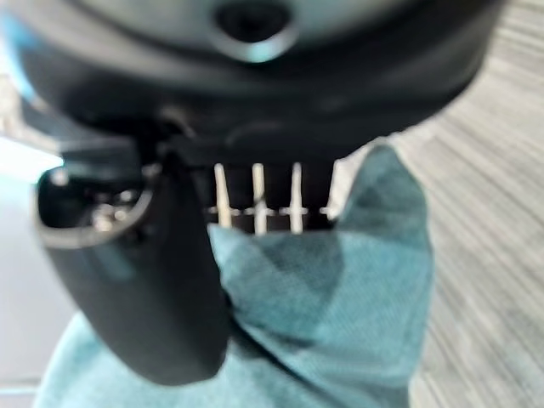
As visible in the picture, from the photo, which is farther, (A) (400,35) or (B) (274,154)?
(B) (274,154)

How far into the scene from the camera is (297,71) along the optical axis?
4.5 centimetres

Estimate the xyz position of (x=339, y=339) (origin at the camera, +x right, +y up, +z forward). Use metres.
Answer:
(0.026, -0.048, 0.096)

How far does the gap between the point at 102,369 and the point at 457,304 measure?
2.018ft

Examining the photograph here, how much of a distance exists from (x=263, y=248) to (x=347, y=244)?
32 millimetres

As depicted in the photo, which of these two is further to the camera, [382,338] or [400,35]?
[382,338]

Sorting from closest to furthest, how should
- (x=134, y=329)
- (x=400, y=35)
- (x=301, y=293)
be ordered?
1. (x=400, y=35)
2. (x=134, y=329)
3. (x=301, y=293)

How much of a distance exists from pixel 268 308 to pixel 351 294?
31 mm

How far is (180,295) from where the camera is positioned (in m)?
0.06

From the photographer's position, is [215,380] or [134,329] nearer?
[134,329]

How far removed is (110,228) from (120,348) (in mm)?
36

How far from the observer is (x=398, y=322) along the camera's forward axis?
0.10 m

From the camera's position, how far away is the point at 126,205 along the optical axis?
57 millimetres

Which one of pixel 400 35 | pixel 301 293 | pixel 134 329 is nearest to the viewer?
pixel 400 35

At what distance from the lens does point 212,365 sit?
0.08 metres

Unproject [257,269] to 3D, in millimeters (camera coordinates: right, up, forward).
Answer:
(-5, -22, 97)

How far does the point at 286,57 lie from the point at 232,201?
77 mm

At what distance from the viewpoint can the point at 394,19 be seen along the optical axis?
0.04m

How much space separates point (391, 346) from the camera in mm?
101

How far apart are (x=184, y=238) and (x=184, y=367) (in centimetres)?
4.1

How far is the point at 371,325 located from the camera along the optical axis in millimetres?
97

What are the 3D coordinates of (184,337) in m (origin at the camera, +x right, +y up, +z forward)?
(-0.023, -0.033, 0.069)

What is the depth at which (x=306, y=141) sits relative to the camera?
6.5cm
